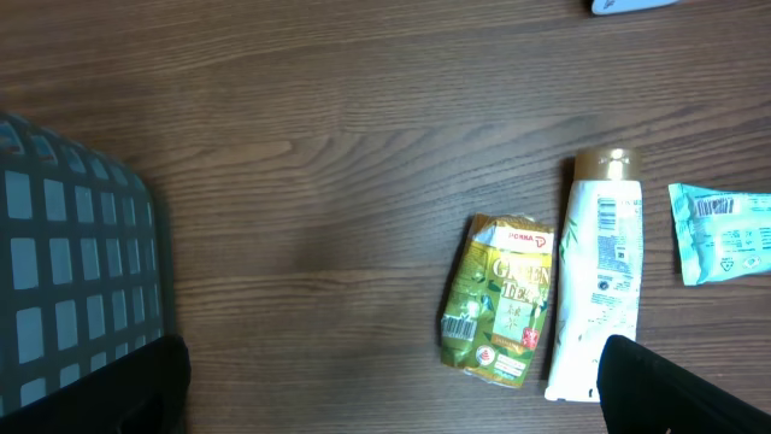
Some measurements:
If fog creeps into the image from the bottom edge, which of the green packet at <494, 317> or the white tube is swallowed first?
Answer: the green packet
Which of the white tube or the green packet at <494, 317> has the larger y coordinate if y increases upward in the image?
Answer: the white tube
